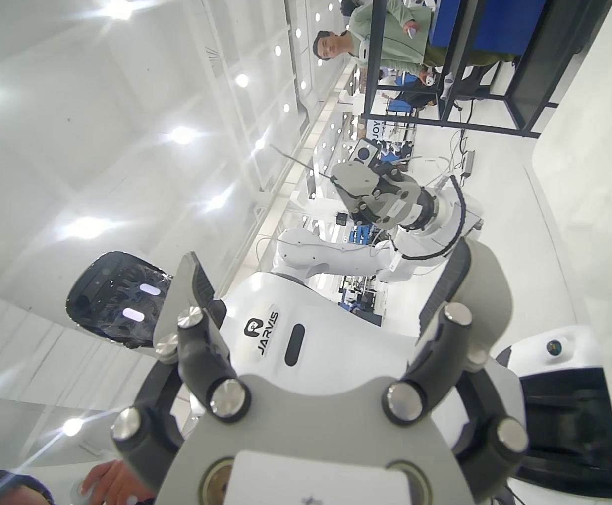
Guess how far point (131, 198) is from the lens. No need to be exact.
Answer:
About 3802 millimeters from the camera.
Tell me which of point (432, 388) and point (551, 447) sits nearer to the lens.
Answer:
That's point (432, 388).
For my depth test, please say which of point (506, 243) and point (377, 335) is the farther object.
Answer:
Point (506, 243) is the farther one.
